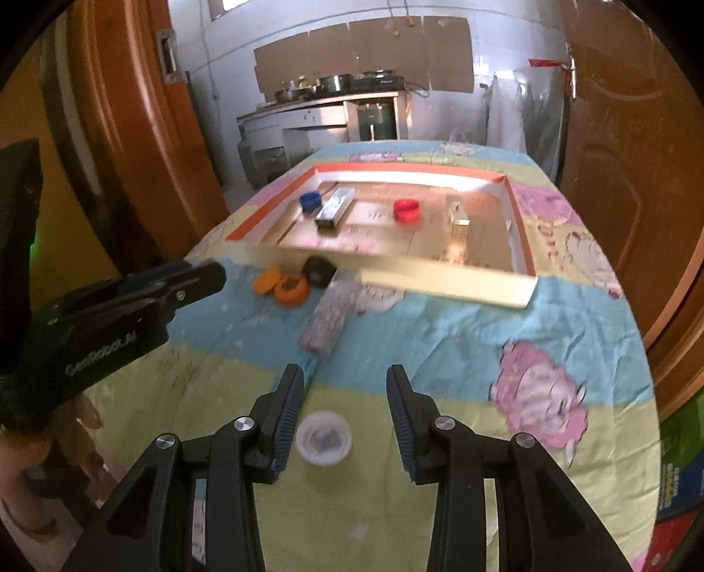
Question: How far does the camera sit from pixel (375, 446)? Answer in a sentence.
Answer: Pixel (375, 446) appears at a camera distance of 0.138 meters.

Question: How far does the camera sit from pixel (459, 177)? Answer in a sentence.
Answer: Pixel (459, 177) appears at a camera distance of 0.329 meters.

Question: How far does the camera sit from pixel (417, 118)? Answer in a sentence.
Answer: Pixel (417, 118) appears at a camera distance of 1.676 meters.

